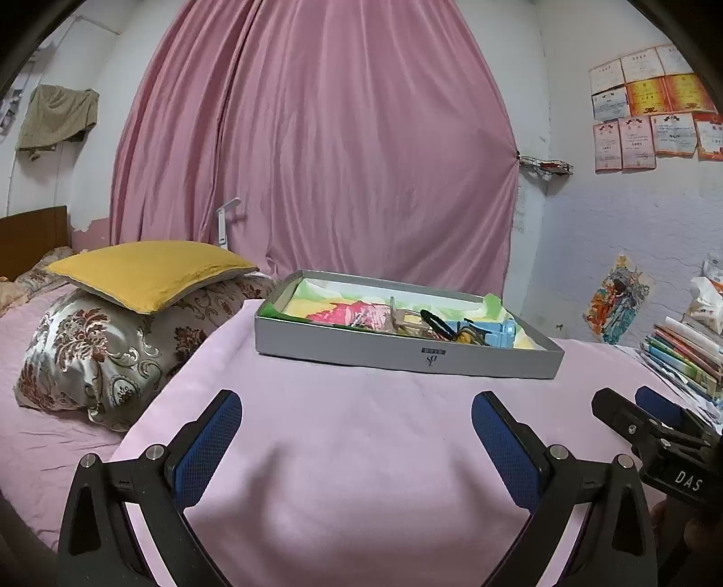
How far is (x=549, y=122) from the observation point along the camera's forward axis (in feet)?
3.59

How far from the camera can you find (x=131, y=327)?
397 mm

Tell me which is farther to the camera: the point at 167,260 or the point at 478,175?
the point at 478,175

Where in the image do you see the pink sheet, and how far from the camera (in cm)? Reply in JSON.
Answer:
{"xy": [362, 434], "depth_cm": 17.1}

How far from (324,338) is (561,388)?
27.4cm

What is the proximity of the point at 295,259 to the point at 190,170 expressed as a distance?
2.630 feet

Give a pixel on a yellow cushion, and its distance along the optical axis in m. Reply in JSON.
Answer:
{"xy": [145, 271], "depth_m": 0.419}

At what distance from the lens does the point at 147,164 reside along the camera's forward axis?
1.12 m

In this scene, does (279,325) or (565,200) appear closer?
(279,325)

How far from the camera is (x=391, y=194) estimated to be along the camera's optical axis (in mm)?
1258

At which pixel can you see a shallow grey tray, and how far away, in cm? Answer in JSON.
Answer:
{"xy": [407, 355], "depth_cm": 24.6}

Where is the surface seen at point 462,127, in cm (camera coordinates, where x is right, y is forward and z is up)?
(53.5, 110.6, 95.3)

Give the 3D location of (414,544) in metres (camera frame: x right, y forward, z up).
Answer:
(0.027, 0.097, -0.109)

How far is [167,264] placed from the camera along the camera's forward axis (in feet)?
1.59

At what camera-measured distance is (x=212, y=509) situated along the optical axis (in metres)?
0.10

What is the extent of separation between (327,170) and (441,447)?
1350 mm

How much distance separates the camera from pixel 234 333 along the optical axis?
0.883 feet

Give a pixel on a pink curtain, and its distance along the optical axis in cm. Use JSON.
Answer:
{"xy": [335, 149], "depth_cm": 119.2}

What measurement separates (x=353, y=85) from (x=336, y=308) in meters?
1.32

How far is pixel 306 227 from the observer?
1335mm

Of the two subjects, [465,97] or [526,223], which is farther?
[526,223]

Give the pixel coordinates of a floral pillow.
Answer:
[104, 343]
